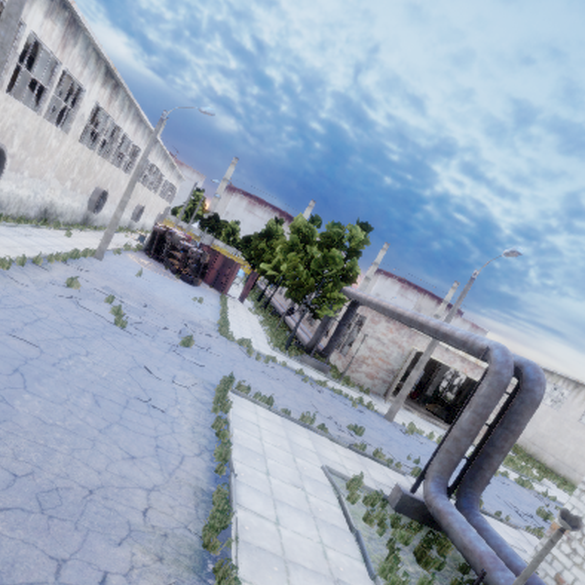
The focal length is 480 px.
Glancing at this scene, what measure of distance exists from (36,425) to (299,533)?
210 inches

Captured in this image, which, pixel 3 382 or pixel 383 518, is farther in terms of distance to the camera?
pixel 383 518

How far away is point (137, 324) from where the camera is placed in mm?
17544

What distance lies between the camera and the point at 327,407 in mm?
20896

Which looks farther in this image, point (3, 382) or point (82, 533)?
point (3, 382)

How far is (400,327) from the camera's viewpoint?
105ft

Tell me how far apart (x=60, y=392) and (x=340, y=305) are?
68.0ft

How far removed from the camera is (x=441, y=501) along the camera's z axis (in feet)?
38.3

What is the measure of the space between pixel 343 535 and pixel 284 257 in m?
33.6

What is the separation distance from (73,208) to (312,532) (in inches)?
1205

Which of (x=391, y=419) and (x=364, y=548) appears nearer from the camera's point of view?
(x=364, y=548)

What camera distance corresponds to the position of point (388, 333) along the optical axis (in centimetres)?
3201

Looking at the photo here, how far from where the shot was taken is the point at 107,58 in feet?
86.4

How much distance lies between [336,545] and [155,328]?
11.4 meters

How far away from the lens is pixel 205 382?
15172 mm

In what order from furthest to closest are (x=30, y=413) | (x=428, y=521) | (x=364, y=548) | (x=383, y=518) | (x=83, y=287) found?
(x=83, y=287), (x=428, y=521), (x=383, y=518), (x=364, y=548), (x=30, y=413)

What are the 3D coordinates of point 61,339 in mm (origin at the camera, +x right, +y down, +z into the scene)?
(-6221, 1276, 12194)

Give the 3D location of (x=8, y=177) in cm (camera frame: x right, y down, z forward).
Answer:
(-1353, -538, 2208)

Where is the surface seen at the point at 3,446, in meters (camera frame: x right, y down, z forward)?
(-4.46, 2.37, 6.76)

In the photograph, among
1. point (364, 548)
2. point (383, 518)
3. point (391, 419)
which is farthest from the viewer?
point (391, 419)

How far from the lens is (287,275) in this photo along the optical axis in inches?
1133

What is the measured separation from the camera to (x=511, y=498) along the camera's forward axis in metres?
22.8

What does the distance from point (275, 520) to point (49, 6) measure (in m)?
21.3
